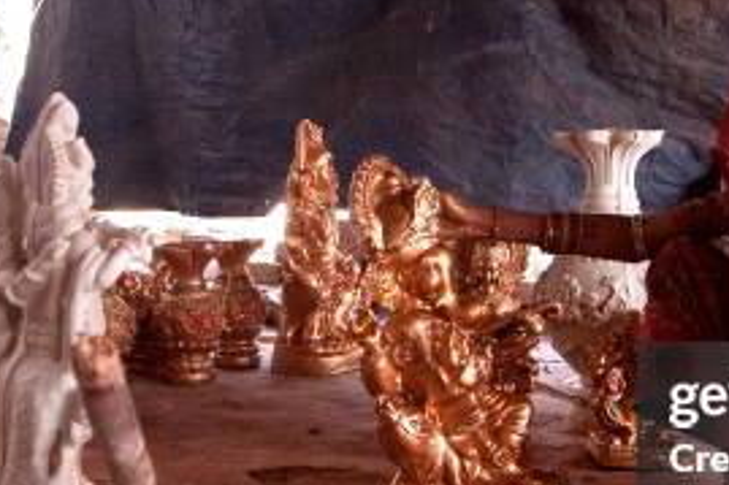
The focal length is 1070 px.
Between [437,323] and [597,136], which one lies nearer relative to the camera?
[437,323]

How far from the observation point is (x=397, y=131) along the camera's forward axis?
6.07m

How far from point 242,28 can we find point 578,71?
2.05 metres

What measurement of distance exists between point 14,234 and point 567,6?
3.59 m

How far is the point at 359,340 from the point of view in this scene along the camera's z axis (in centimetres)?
300

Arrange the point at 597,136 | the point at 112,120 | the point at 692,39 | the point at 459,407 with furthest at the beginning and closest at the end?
1. the point at 112,120
2. the point at 692,39
3. the point at 597,136
4. the point at 459,407

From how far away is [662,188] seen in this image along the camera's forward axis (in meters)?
5.71

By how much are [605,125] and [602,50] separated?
415 mm

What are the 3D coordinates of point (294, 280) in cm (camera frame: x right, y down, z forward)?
(-36, 20, 573)

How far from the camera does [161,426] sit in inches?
177

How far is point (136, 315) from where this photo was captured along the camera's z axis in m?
5.43

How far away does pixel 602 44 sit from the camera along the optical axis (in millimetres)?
5758

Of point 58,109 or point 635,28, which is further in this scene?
point 635,28

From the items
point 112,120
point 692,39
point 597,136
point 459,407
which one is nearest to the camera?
point 459,407

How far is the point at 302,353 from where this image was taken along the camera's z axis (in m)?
5.75

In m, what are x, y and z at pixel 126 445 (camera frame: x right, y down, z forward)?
(-0.36, 0.32, 1.72)

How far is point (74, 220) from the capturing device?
10.1 ft

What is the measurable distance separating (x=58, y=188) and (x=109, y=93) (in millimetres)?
3911

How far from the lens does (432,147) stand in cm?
601

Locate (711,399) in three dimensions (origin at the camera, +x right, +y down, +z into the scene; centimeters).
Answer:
(102, 46, 305)

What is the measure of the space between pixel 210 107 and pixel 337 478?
3.34m

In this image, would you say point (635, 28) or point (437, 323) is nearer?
point (437, 323)

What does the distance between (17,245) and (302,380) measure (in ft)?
8.52
